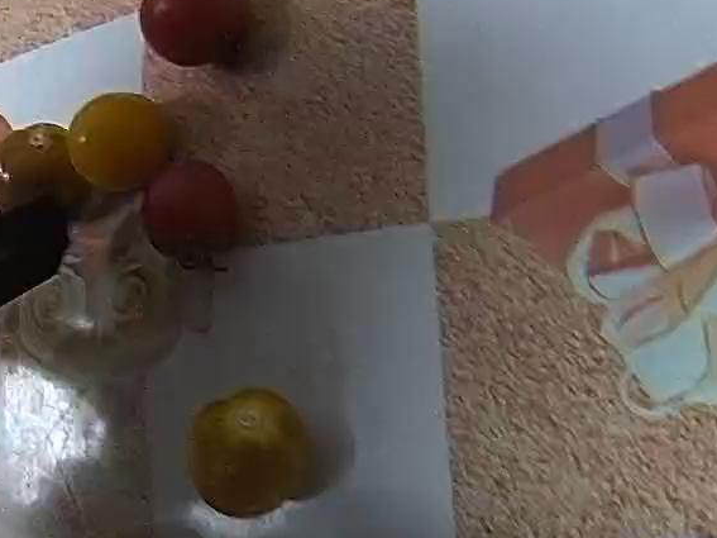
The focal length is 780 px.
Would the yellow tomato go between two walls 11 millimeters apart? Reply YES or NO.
NO
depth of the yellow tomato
The depth is 134 millimeters.
